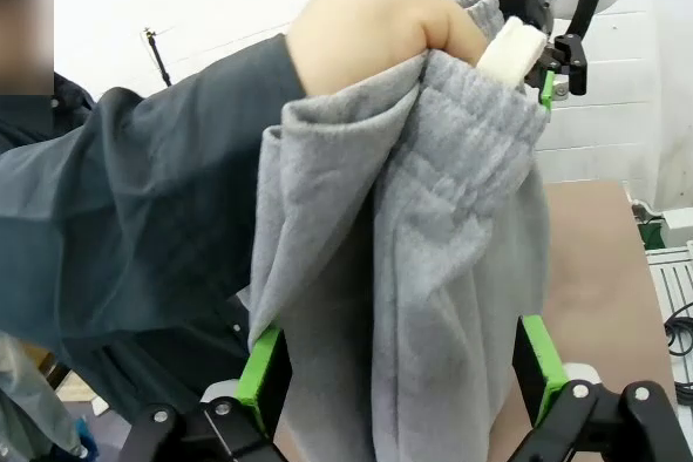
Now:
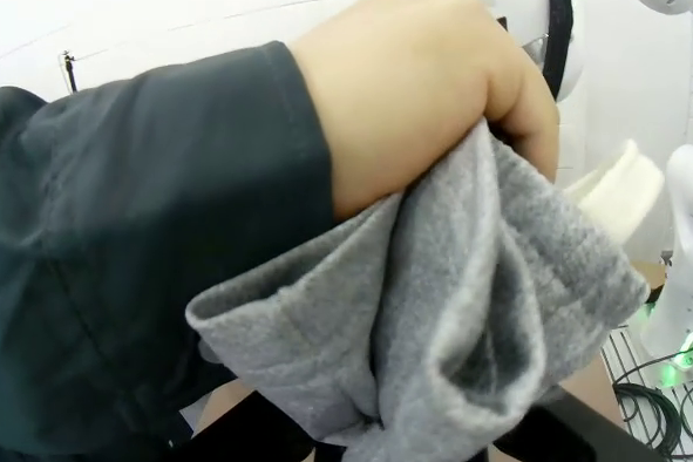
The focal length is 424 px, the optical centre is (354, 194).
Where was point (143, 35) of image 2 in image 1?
[219, 5]
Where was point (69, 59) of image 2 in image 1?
[151, 34]
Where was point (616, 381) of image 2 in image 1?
[675, 314]
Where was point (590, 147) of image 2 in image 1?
[667, 80]
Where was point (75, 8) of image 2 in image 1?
out of view
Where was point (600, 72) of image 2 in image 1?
[670, 3]
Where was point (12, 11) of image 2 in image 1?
[86, 0]
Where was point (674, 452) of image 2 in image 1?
out of view
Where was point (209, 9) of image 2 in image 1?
out of view
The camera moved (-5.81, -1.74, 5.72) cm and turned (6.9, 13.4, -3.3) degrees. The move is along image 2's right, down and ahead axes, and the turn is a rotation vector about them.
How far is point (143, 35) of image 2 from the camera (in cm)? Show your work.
Match in image 1: (219, 5)
Lens distortion: too large to triangulate
Depth by eye ~ 162.0 cm
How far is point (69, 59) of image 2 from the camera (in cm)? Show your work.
Match in image 1: (151, 34)
Lens distortion: too large to triangulate
Depth by eye ~ 142.6 cm
